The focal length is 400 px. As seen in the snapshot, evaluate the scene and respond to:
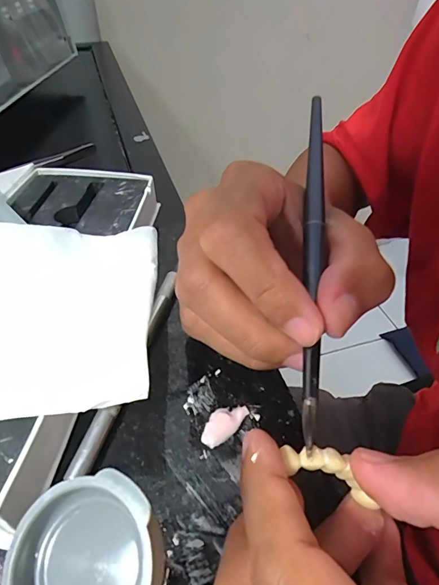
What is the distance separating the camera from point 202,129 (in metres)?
1.049

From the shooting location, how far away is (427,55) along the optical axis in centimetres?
27.1

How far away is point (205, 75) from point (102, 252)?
3.404 feet

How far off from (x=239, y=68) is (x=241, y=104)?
0.321 ft

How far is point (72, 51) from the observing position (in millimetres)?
556

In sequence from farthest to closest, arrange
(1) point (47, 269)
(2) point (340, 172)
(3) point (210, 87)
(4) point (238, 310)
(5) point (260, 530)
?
(3) point (210, 87) → (2) point (340, 172) → (1) point (47, 269) → (4) point (238, 310) → (5) point (260, 530)

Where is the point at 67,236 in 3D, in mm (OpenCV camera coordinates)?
(-76, -28, 198)

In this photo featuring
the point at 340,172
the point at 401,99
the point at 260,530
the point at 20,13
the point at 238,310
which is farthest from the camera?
the point at 20,13

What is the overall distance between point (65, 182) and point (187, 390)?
0.171m

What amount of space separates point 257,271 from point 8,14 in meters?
0.474

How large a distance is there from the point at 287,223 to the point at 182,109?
915mm

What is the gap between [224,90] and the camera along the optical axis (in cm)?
112.6

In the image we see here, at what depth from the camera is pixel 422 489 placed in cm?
10.3

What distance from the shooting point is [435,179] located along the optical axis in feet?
0.925

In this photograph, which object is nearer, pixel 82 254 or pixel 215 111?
pixel 82 254

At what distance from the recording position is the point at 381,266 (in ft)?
0.456

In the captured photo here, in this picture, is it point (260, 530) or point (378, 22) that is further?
point (378, 22)

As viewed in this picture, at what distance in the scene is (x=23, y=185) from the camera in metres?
0.259

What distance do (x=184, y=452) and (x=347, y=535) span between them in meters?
0.065

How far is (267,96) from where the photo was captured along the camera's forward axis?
116.1 centimetres

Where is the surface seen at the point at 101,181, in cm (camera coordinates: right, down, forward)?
(-8.0, -7.5, 26.9)

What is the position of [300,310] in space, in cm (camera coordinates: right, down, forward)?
(2.6, 0.6, 12.7)

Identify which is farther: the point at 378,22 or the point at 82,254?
the point at 378,22
